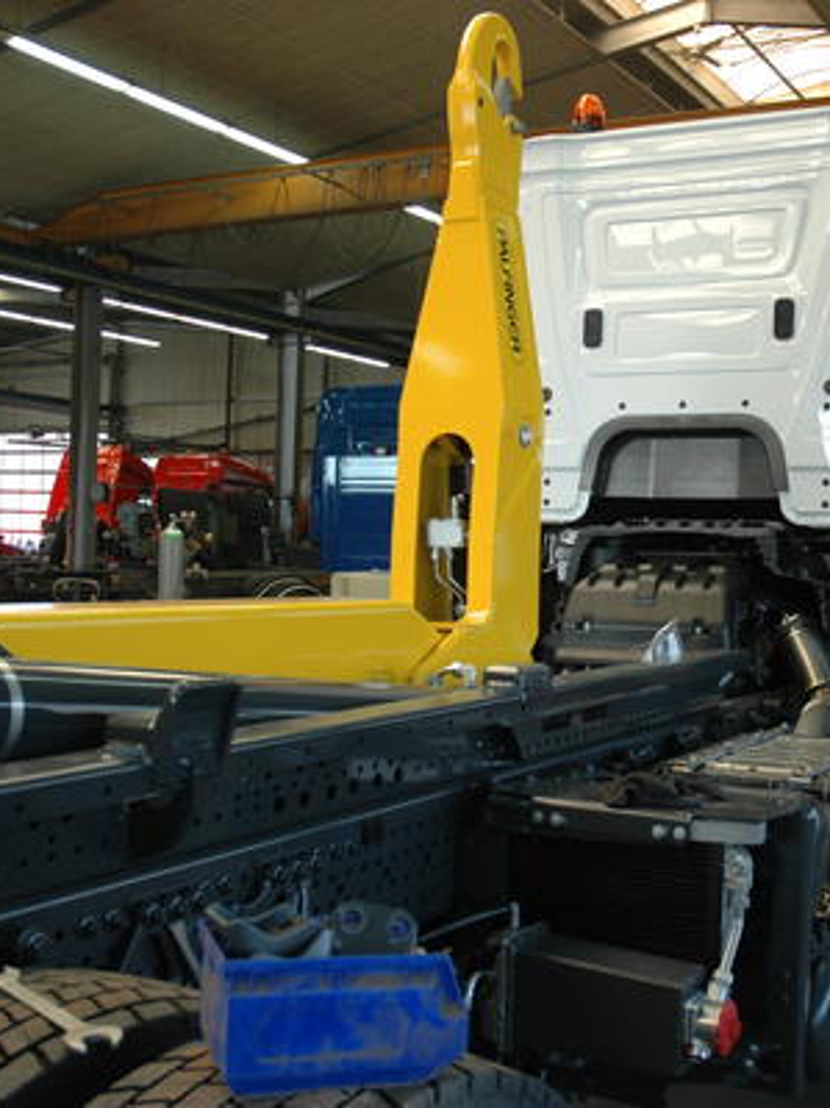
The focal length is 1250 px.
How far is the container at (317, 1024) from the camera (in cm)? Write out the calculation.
Endpoints: (200, 1012), (468, 1024)
Actual size ≈ 27.8 cm
Apparent size = sqrt((468 - 200)^2 + (1024 - 1012)^2) = 268 px
Depth = focal length * actual size / apparent size = 1250 * 27.8 / 268 = 129.7 cm
